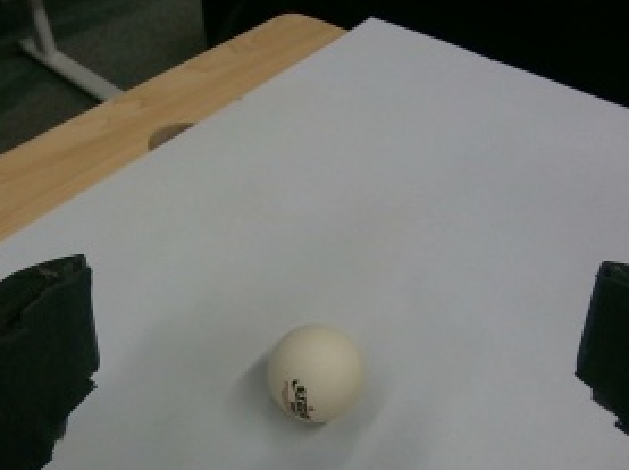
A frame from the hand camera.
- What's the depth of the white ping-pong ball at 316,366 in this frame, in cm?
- approx. 18.9 cm
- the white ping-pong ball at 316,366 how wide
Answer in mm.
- approx. 37 mm
